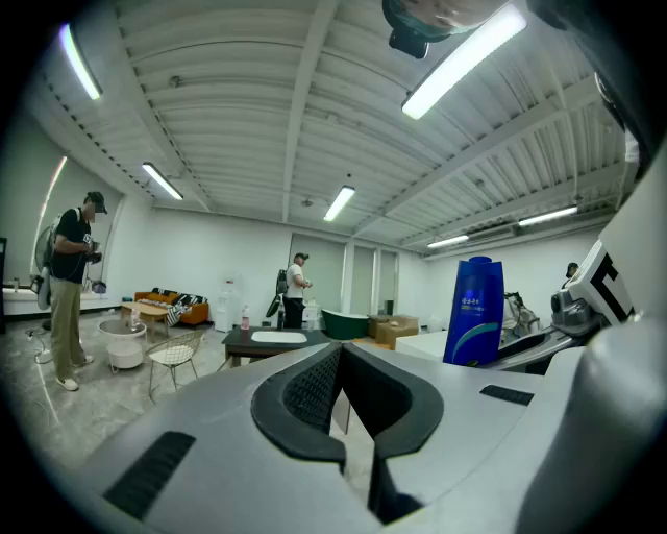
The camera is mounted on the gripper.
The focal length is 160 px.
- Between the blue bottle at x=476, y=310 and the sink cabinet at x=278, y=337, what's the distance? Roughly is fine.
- approx. 4 feet
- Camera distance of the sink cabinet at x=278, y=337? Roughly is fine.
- approx. 4 feet
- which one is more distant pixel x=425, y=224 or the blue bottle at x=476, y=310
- pixel x=425, y=224
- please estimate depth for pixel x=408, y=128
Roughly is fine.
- approx. 4 feet
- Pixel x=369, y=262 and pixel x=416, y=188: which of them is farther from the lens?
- pixel x=369, y=262
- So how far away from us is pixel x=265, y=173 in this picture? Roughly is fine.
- approx. 7 feet
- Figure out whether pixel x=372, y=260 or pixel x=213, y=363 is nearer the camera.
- pixel x=213, y=363
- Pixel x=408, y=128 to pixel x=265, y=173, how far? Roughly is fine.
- approx. 7 feet
